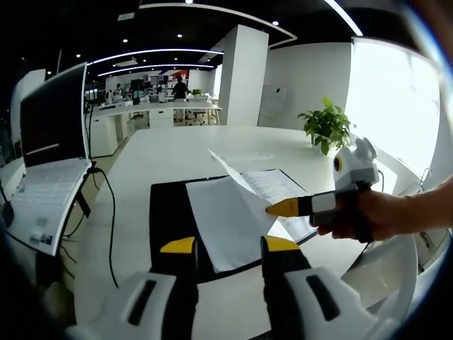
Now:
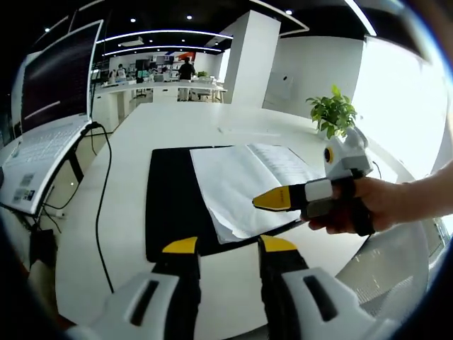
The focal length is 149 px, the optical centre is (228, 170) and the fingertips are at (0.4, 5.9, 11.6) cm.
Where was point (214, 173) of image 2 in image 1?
[209, 209]
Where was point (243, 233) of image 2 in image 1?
[237, 262]
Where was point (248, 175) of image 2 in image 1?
[241, 207]
